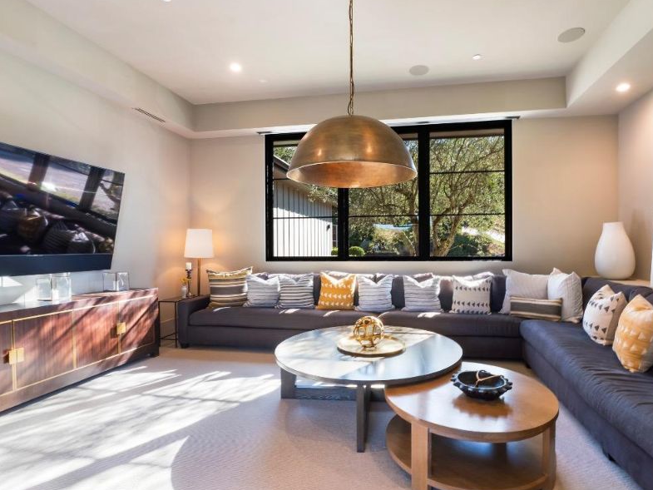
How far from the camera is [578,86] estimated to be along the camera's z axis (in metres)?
3.47

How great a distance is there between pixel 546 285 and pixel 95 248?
452cm

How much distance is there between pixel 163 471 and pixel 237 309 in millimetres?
2391

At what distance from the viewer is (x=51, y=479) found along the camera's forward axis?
2023 mm

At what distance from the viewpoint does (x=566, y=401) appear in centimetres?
238

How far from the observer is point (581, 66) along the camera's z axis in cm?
341

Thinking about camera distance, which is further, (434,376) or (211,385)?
(211,385)

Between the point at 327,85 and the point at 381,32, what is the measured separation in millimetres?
1237

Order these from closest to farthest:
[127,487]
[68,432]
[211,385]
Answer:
[127,487], [68,432], [211,385]

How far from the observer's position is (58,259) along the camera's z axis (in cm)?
347

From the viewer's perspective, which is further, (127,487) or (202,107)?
(202,107)

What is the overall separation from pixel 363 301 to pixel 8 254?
10.2ft

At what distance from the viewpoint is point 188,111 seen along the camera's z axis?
497 centimetres

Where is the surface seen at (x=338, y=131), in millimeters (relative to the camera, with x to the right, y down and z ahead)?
(76, -575, 1870)

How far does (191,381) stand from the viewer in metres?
3.34

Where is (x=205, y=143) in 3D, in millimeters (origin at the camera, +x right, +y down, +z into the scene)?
(-1635, -1421, 5407)

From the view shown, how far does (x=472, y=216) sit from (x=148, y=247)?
399 cm

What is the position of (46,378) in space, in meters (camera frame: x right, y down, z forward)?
(-2.12, 1.03, 3.09)

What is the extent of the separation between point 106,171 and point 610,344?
4.57 meters

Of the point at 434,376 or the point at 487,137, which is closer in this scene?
the point at 434,376

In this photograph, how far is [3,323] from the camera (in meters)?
2.82

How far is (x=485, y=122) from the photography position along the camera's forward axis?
441 cm

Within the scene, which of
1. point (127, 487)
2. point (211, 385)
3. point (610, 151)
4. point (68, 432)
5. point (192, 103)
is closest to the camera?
point (127, 487)
